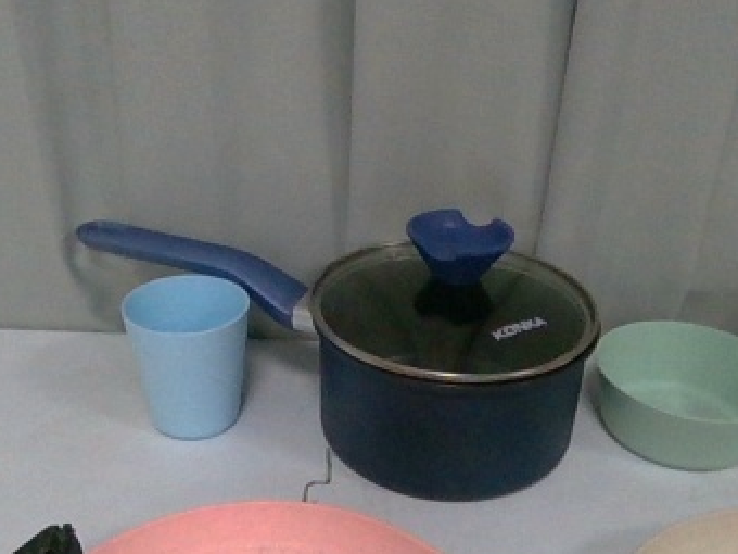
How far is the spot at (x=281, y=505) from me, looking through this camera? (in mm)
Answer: about 447 millimetres
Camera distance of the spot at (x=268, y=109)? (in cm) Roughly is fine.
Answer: about 55 centimetres
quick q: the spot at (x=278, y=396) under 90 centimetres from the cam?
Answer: yes
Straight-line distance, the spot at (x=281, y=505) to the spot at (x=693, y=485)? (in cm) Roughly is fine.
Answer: about 25 centimetres
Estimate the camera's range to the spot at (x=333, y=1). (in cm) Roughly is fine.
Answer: about 52 centimetres
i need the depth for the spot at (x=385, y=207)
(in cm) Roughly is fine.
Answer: about 58 centimetres
